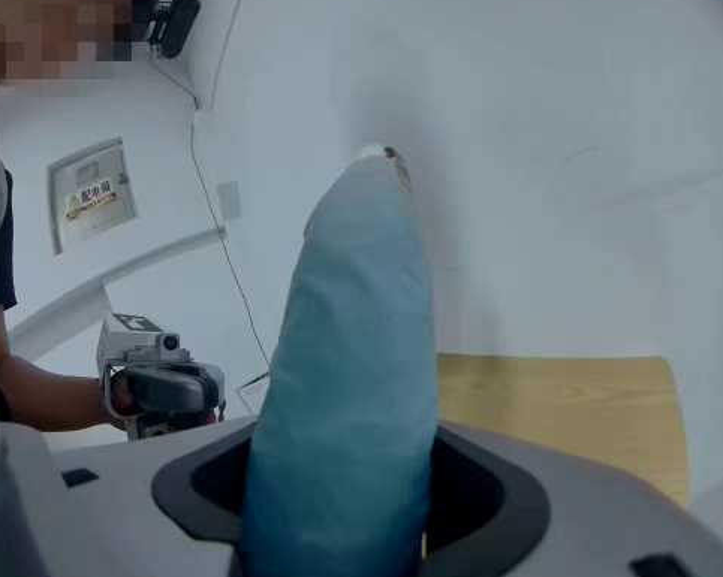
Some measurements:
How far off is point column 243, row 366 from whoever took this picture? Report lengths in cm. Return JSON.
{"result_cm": 100.5}
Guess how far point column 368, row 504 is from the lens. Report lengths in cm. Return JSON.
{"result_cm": 5.9}
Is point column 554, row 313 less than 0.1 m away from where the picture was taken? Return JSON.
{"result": false}
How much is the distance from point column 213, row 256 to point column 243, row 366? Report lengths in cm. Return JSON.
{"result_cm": 57.7}
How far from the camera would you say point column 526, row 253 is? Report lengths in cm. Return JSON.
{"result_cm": 31.8}
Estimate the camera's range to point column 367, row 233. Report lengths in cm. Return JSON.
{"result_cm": 10.5}
